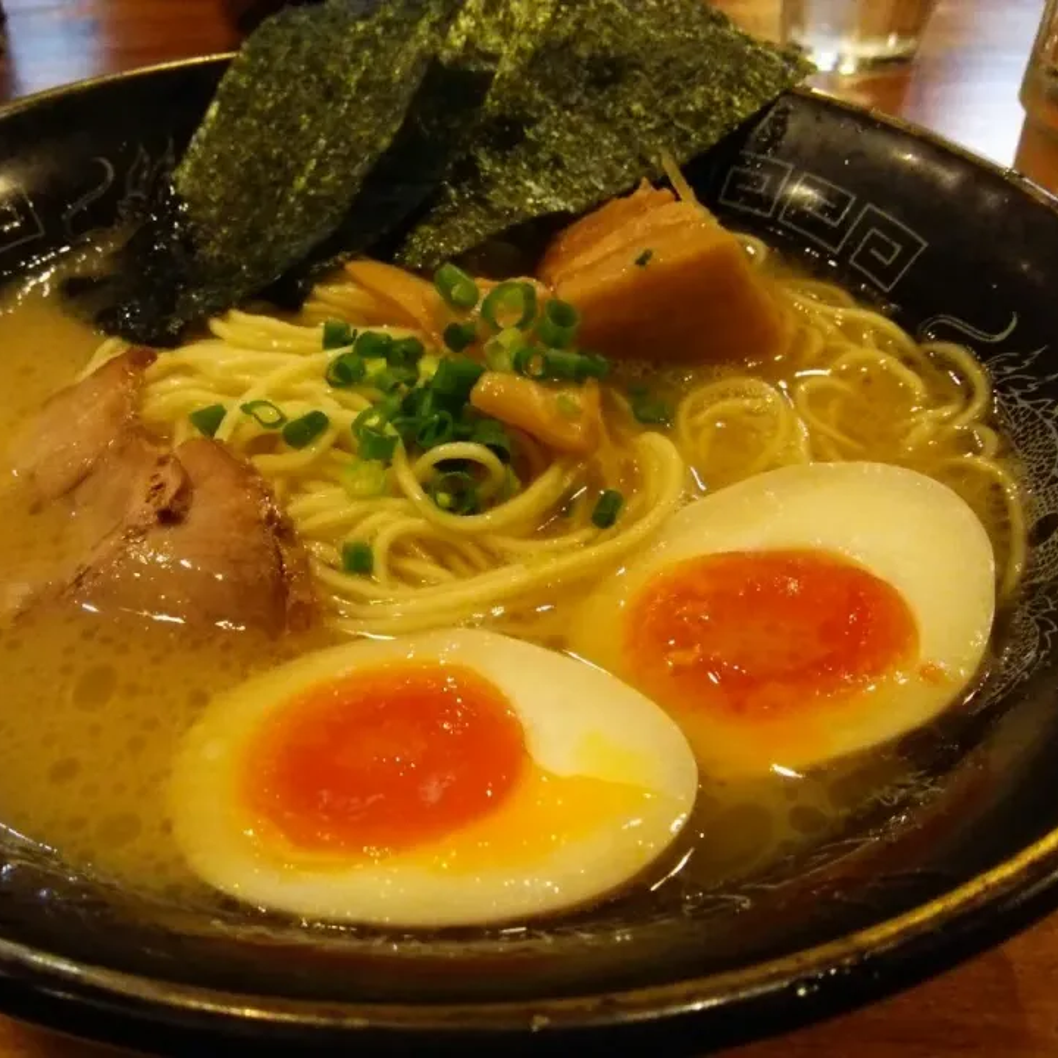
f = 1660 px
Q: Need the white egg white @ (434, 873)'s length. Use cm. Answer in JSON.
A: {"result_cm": 5.5}
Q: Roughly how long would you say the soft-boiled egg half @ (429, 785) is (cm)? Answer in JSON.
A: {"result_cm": 5.5}
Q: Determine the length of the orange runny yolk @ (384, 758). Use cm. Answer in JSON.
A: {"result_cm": 3.0}
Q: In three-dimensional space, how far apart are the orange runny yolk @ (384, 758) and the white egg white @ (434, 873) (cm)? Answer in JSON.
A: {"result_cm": 1.5}
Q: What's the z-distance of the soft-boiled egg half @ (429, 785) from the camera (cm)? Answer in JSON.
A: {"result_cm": 17.3}
